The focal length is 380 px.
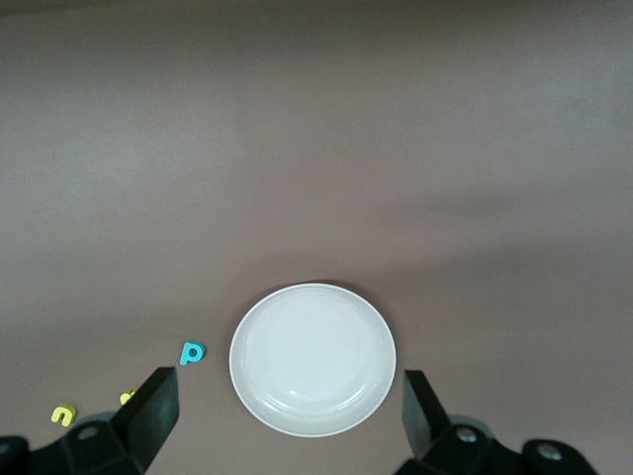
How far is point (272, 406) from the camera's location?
480mm

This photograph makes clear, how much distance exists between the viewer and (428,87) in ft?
1.393

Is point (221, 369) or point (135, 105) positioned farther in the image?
point (221, 369)

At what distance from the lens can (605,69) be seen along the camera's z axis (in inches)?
16.65

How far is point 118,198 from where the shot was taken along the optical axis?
0.442 m

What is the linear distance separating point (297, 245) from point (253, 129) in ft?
0.466

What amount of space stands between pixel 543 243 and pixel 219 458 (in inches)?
19.52

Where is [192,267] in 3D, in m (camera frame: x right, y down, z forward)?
(-0.151, 0.034, 0.458)

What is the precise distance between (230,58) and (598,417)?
2.089ft

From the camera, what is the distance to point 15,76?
0.418m

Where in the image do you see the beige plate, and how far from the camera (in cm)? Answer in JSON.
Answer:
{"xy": [314, 358], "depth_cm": 47.5}

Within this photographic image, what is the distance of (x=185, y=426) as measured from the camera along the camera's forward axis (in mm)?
495

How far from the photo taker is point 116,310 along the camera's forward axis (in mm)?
466

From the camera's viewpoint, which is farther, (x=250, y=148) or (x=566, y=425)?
(x=566, y=425)

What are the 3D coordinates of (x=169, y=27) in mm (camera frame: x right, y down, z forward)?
(-162, -229, 411)

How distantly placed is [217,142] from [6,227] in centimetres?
27.1

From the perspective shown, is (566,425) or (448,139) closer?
(448,139)

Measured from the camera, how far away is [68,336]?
0.472m
